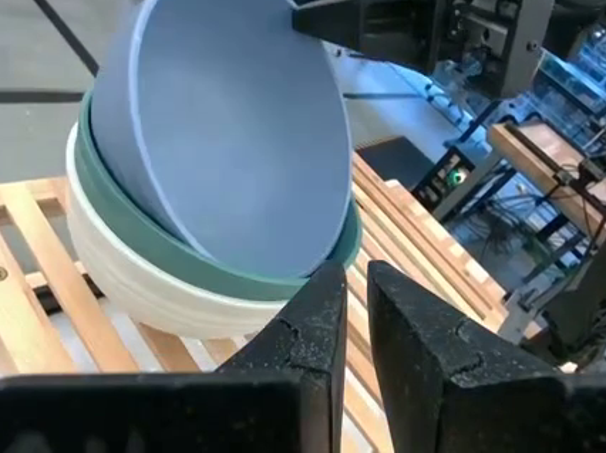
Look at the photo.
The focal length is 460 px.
In the wrist camera image, pointing straight at the cream bowl at pixel (161, 303) requires the gripper to move down.
Along the camera's viewing axis, the cream bowl at pixel (161, 303) is 19.6 cm out.
In the photo, the cream bowl at pixel (161, 303) is found to the left of the gripper.
